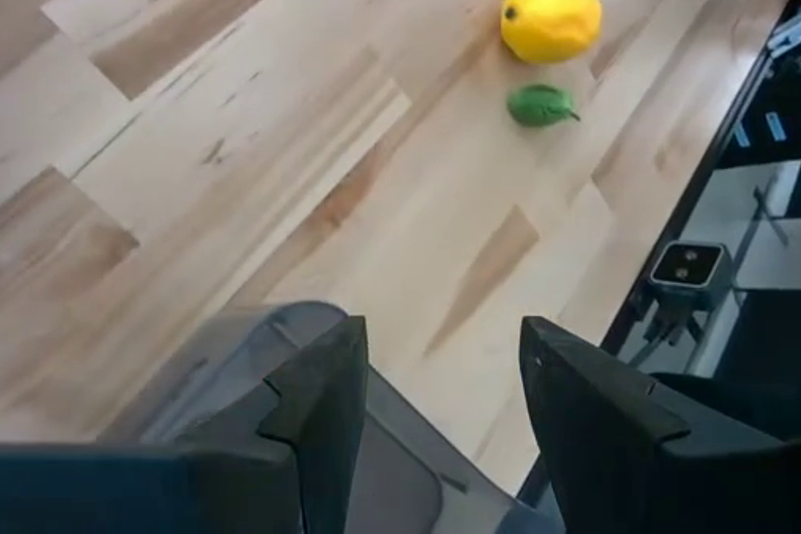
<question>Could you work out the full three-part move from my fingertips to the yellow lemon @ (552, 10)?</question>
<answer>right 2.9 in, then up 3.4 in, then forward 8.9 in</answer>
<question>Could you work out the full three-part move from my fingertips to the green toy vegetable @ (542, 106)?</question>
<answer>right 3.0 in, then up 1.3 in, then forward 9.3 in</answer>
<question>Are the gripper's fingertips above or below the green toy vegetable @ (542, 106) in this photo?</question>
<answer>below</answer>
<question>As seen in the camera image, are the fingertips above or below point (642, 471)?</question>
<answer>above</answer>
